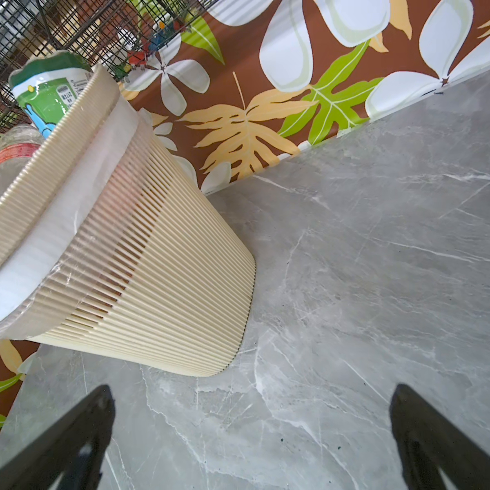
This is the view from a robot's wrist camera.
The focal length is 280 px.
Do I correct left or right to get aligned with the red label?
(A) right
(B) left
(B) left

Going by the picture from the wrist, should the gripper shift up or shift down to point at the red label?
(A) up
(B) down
(A) up

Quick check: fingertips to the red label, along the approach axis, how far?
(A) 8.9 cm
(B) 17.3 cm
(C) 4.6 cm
(B) 17.3 cm

